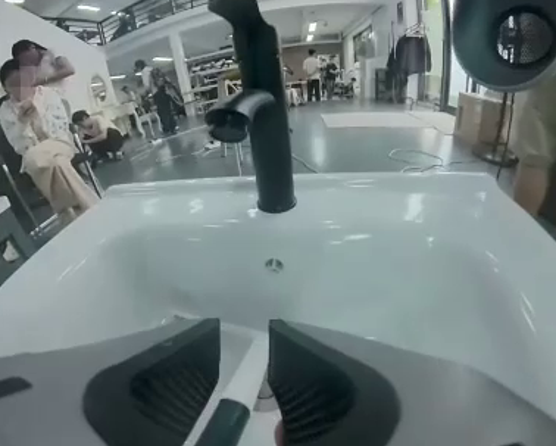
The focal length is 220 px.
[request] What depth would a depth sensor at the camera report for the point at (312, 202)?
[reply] About 0.8 ft from the camera.
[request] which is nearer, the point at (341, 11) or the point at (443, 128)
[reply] The point at (443, 128) is closer.
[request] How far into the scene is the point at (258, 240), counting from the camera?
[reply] Estimated at 0.8 ft.
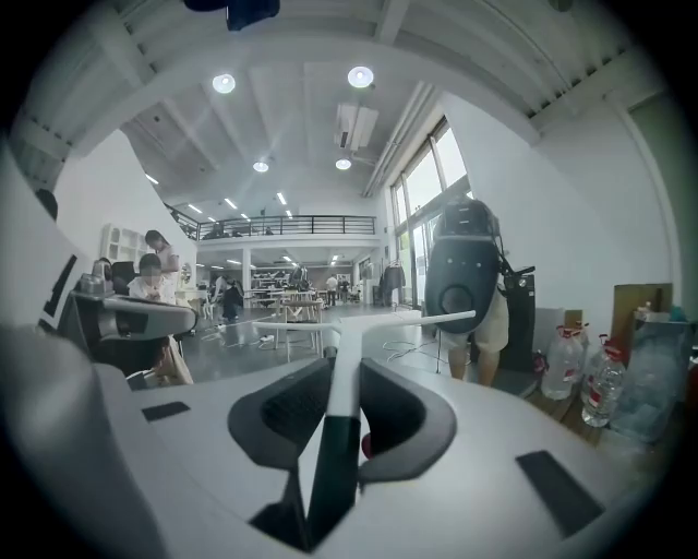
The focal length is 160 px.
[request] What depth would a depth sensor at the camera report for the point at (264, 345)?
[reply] About 6.7 ft from the camera.
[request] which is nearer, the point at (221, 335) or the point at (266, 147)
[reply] The point at (221, 335) is closer.
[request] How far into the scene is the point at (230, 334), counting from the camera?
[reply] Estimated at 8.0 ft.
